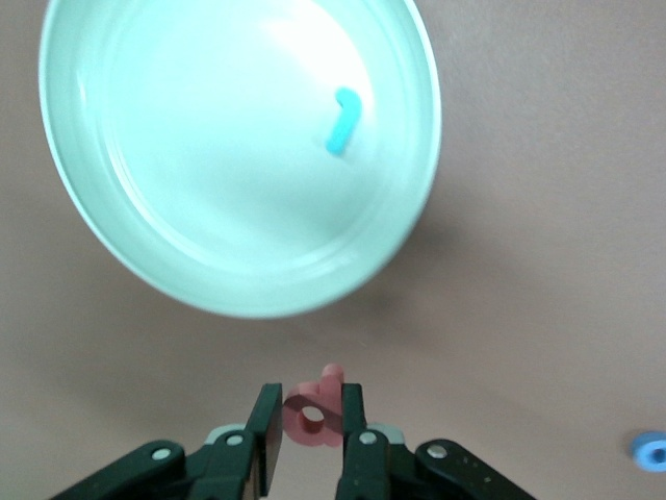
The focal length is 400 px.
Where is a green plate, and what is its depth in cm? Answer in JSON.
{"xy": [208, 155], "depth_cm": 21.9}
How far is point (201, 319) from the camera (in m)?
0.259
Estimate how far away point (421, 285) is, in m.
0.235
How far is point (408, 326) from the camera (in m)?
0.244
